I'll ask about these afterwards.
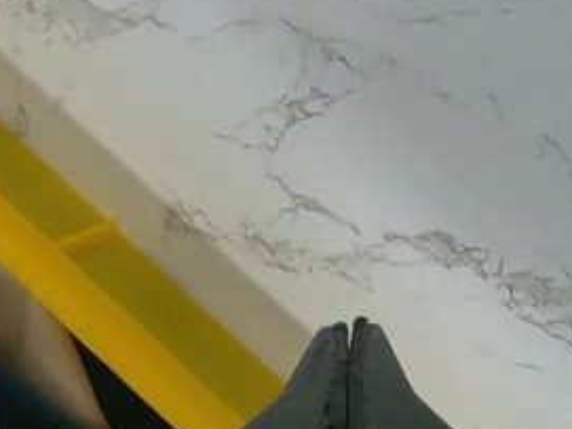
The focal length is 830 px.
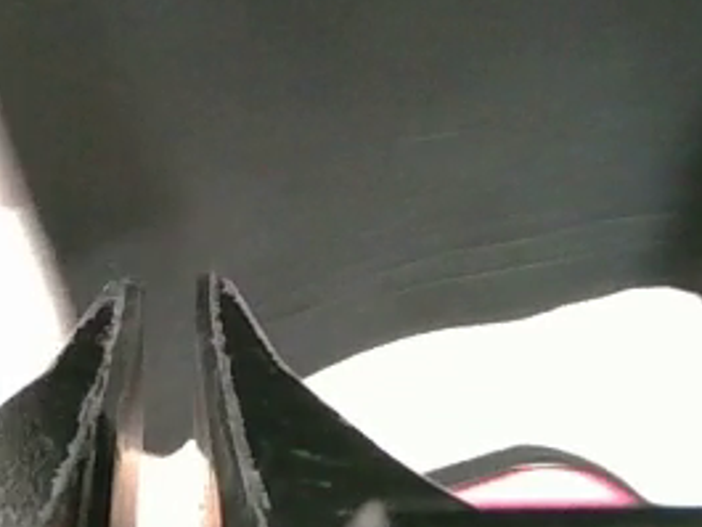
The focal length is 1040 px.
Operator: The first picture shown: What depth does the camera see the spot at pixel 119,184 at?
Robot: That's 311 mm.
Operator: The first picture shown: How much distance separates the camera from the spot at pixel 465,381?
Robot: I'd say 272 mm.
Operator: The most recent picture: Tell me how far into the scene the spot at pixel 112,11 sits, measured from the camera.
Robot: I'd say 135 mm.
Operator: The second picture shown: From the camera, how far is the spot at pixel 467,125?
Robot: Around 186 mm.
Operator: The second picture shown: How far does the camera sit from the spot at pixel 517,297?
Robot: Roughly 242 mm.
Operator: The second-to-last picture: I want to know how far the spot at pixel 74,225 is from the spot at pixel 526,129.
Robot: My estimate is 154 mm.
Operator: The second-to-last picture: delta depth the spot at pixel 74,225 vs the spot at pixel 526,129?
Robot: About 44 mm.
